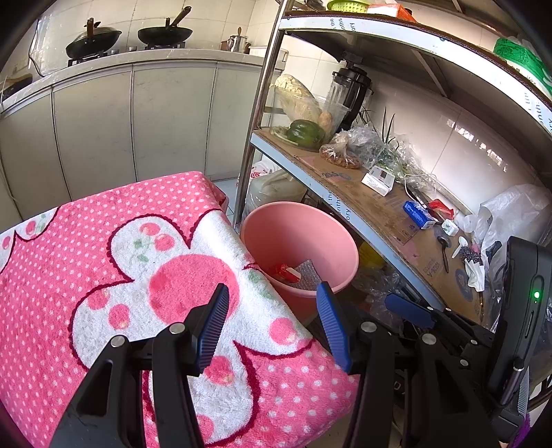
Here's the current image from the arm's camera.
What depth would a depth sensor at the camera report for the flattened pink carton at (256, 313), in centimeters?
not in frame
